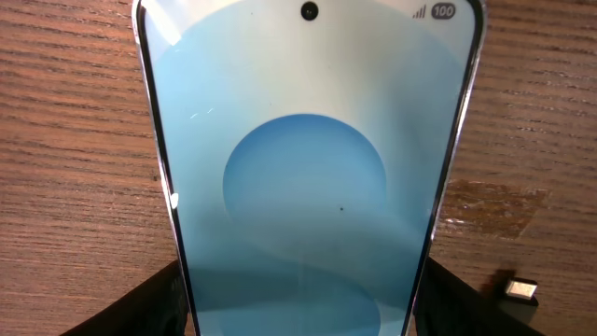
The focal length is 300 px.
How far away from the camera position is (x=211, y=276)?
82 millimetres

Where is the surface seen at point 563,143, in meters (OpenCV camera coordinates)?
(0.071, -0.007, 0.080)

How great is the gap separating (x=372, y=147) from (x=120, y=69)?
6.3 centimetres

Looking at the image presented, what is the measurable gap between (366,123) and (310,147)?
0.014 m

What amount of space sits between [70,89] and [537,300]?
157 mm

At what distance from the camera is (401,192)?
0.074 m

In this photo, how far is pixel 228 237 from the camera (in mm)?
77

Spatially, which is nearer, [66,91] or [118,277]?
[66,91]

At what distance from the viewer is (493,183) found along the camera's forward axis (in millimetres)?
85

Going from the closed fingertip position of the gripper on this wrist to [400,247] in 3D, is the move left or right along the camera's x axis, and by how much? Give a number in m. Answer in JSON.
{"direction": "right", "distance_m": 0.028}

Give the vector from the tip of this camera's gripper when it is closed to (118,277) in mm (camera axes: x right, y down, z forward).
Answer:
(-58, 2, 3)

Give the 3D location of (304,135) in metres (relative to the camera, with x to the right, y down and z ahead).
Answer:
(0.001, -0.007, 0.068)

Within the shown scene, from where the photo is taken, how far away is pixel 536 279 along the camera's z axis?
0.328 ft

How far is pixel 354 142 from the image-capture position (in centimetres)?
6.9

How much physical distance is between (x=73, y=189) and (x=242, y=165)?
0.054 m

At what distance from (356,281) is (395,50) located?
6.0 cm

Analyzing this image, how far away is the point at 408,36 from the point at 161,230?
84 millimetres

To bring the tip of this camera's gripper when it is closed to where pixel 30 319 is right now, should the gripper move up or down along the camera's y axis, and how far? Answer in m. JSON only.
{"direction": "down", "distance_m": 0.019}

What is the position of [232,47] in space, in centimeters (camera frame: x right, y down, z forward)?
(-1.3, -2.4, 6.0)

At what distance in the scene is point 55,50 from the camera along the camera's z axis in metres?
0.071

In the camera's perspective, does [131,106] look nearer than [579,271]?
Yes

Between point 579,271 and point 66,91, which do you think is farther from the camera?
point 579,271

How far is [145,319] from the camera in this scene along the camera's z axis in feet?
0.219

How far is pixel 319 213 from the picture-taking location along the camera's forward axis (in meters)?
0.075

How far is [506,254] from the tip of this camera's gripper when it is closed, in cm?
6.8
